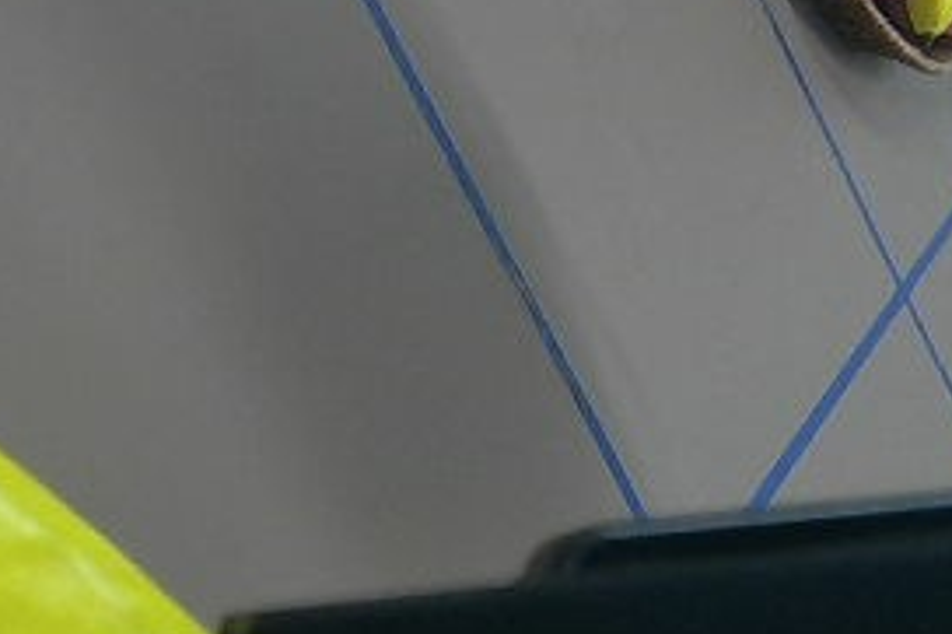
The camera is 390 millimeters above the table.
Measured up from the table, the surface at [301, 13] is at 0 millimeters.
